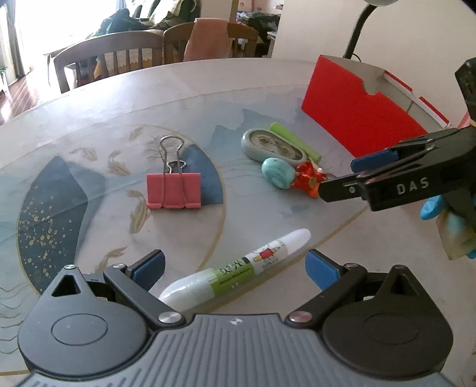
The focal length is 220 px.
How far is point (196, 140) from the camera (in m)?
0.27
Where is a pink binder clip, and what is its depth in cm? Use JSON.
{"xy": [169, 190], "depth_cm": 19.4}
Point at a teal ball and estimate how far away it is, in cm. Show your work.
Pixel: (278, 172)
Opposite edges: (262, 163), (292, 181)
Size in pixels = sqrt((292 - 262)^2 + (181 - 163)^2) = 35 px
True size: about 3.6 cm
Depth = focal length * true size / size in pixels = 220 * 3.6 / 35 = 22.6 cm
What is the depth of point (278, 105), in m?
0.35
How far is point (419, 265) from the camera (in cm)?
19.6
